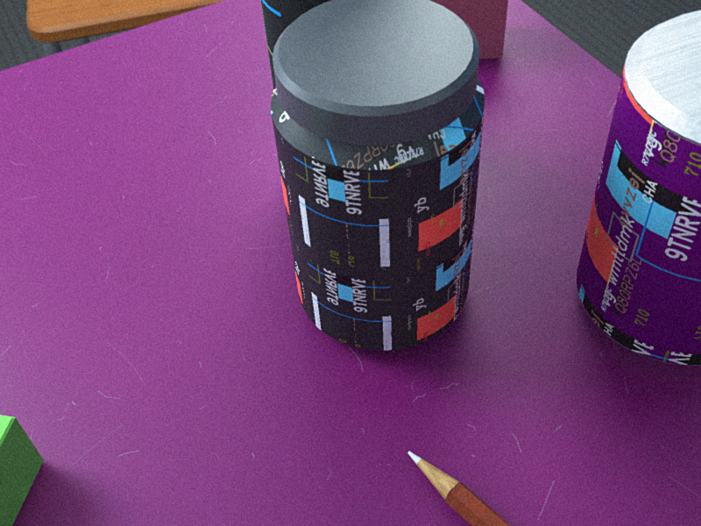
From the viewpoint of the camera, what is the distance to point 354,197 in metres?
0.262

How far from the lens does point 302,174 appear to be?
0.875 feet

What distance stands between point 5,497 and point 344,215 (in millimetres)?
147

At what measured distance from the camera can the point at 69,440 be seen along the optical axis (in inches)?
12.16

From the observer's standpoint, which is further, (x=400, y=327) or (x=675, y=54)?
(x=400, y=327)

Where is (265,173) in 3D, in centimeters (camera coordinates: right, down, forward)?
(-4.1, -4.3, 40.0)

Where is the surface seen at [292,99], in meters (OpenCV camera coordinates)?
(-0.017, -0.049, 0.251)

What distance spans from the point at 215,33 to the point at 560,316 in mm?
264

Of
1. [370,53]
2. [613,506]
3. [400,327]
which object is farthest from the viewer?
[400,327]

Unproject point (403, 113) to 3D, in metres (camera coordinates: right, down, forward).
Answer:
(0.015, -0.043, 0.241)

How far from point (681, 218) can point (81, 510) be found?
22.2 cm

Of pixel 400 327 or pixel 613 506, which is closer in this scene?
pixel 613 506

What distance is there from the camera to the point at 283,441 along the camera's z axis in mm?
304

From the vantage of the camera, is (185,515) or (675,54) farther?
(185,515)

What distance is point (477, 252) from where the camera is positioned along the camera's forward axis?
0.360m

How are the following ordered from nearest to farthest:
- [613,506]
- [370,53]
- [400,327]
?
[370,53]
[613,506]
[400,327]

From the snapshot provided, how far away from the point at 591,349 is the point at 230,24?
0.285 meters

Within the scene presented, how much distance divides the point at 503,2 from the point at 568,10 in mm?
1872

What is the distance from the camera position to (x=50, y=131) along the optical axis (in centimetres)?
42.9

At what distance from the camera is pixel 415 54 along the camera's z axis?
255 millimetres

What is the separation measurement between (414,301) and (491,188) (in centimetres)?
10.5

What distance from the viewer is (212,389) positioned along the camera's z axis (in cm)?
32.0

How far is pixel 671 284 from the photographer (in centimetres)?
28.4
